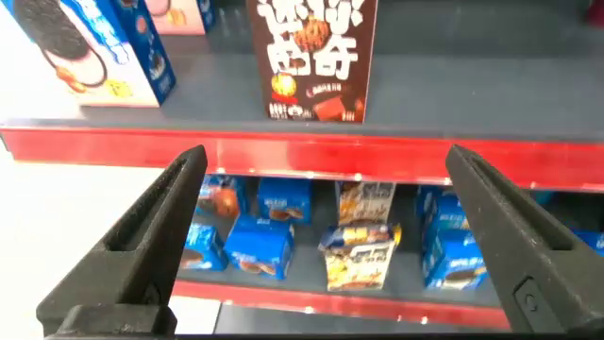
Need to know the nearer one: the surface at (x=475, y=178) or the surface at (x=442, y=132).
the surface at (x=475, y=178)

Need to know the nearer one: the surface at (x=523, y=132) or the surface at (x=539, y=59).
the surface at (x=523, y=132)

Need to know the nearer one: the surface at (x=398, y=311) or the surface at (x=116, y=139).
the surface at (x=116, y=139)

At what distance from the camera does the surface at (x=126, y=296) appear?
0.07 m

